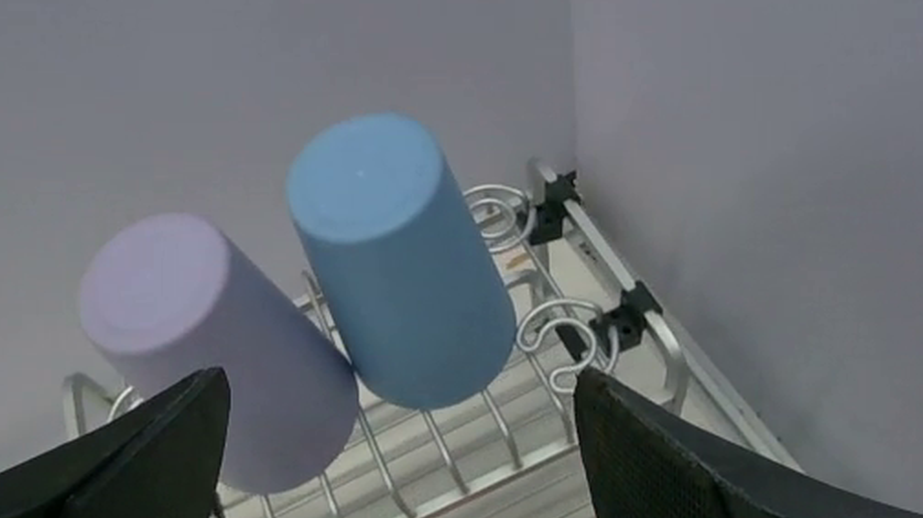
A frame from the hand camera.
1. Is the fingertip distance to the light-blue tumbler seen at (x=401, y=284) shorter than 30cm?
Yes.
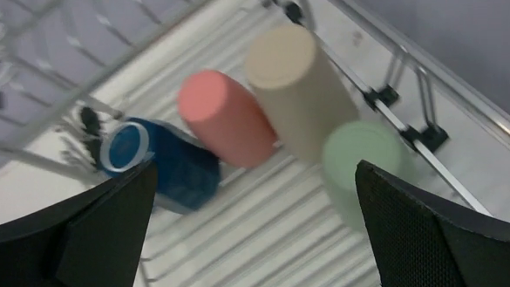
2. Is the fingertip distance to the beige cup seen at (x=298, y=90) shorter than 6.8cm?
No.
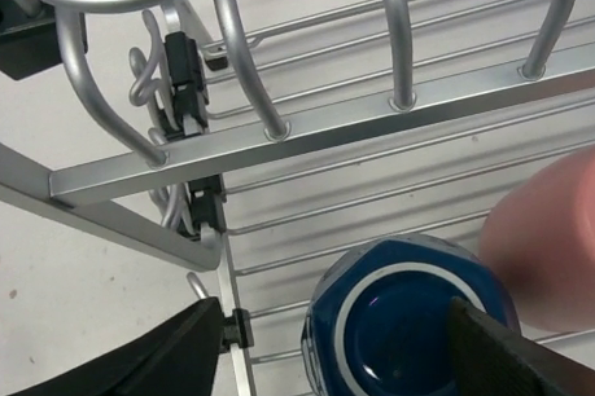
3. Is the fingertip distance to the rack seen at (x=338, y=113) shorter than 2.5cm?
No.
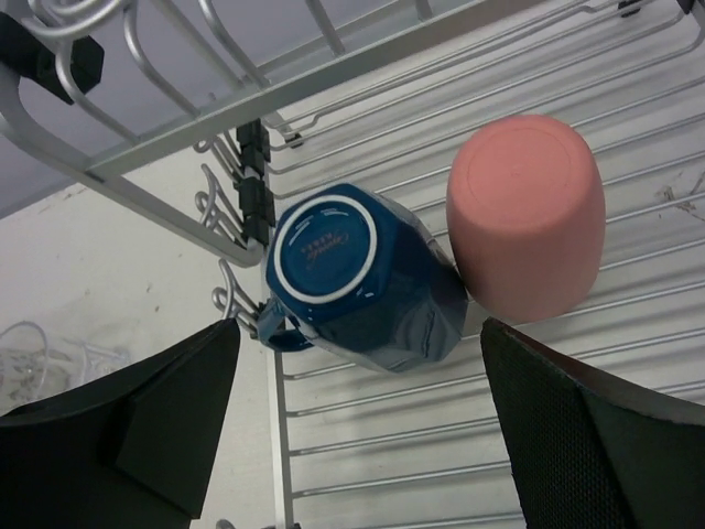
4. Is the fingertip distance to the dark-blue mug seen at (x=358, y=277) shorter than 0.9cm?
No.
